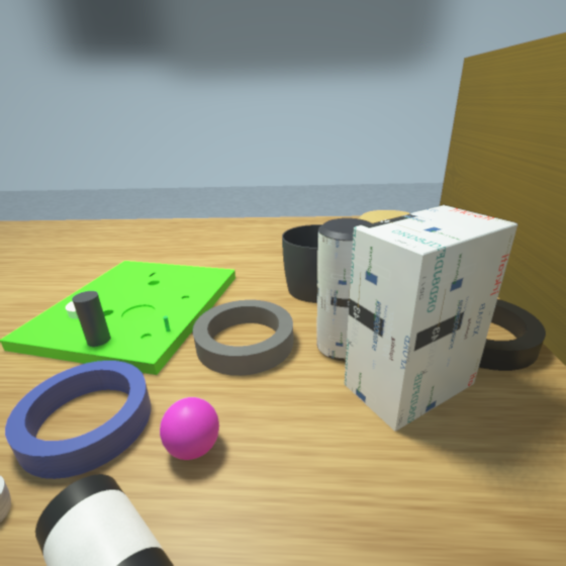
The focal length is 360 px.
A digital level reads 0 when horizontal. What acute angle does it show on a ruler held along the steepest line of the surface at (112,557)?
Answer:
around 4°
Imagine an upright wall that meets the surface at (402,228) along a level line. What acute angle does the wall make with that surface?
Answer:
around 90°
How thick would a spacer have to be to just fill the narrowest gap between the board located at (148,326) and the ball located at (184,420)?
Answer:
around 7.8 cm
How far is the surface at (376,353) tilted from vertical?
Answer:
around 0°
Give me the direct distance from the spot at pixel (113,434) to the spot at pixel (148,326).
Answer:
around 15.3 cm
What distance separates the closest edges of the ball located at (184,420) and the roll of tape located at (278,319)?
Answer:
around 6.1 cm
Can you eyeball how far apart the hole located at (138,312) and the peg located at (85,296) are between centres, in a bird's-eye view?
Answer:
around 5.9 cm
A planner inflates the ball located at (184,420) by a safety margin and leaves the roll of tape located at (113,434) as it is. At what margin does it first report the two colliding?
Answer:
around 2.7 cm
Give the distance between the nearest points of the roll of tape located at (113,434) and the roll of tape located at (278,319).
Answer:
around 5.8 cm
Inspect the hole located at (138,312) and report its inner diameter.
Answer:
around 3.8 cm
